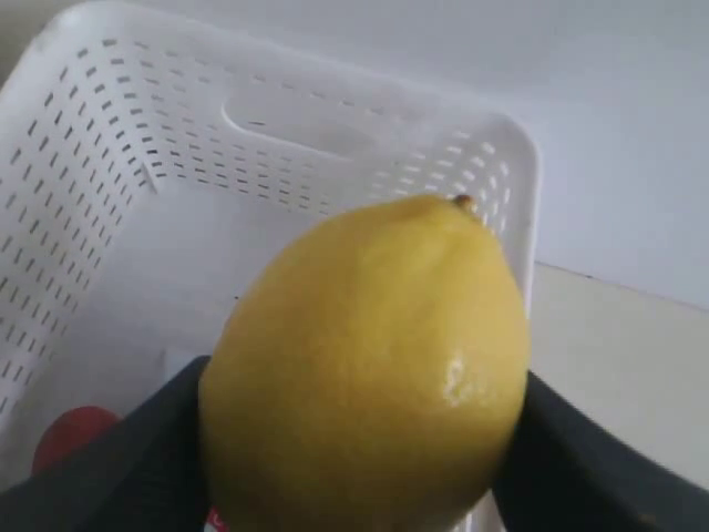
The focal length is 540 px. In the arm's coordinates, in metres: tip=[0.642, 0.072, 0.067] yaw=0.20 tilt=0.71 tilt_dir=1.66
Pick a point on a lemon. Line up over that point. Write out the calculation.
Lemon: pixel (366, 367)
Going straight down, the gripper lands at: (359, 398)
Error right in the picture ≈ -0.004 m
Error up in the picture ≈ 0.002 m
Picture right, in the arm's axes = (cos(yaw), sin(yaw)) = (cos(0.20), sin(0.20)) = (0.980, 0.199)
Picture up, in the arm's axes = (-sin(yaw), cos(yaw)) = (-0.199, 0.980)
Move = error right × picture right + error up × picture up = -0.004 × (0.980, 0.199) + 0.002 × (-0.199, 0.980) = (-0.004, 0.001) m
Target = tip + move = (0.642, 0.072) + (-0.004, 0.001) = (0.638, 0.073) m
Length of the move = √((-0.004)² + 0.001²) = 0.004 m
Lined up before the move (within 0.02 m)? 0.004 < 0.02, so yes
